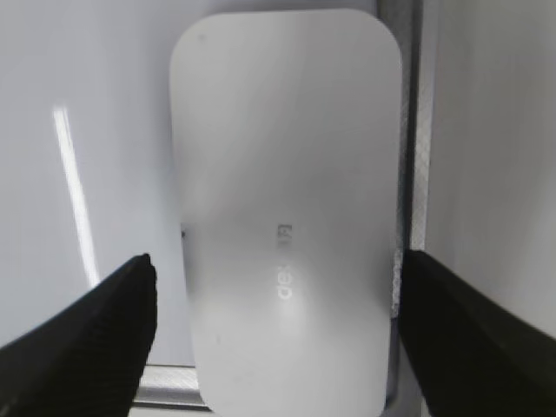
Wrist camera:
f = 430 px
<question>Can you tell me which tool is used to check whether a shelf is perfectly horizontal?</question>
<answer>A spirit level</answer>
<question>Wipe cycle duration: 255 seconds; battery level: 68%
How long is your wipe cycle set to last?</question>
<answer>255 seconds</answer>
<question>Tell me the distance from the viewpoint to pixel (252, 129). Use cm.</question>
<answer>11.4 centimetres.</answer>
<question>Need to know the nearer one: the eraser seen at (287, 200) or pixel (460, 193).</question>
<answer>The eraser seen at (287, 200).</answer>
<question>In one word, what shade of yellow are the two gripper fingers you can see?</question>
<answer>Black</answer>
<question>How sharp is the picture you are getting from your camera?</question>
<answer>Soft and slightly blurry</answer>
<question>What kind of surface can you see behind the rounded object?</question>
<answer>A smooth, shiny pale grey surface</answer>
